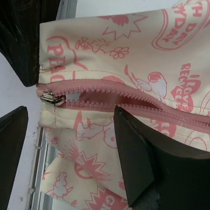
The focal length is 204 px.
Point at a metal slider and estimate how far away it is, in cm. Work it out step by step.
Position in the image: (51, 98)
Endpoints: (40, 96), (65, 101)
Apparent size = √((65 - 40)² + (101 - 96)²) = 25 px
Actual size ≈ 1.9 cm
Depth = focal length · actual size / apparent size = 204 · 1.9 / 25 = 15.5 cm
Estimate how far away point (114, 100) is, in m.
0.154
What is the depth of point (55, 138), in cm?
17.7
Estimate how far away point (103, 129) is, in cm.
15.7
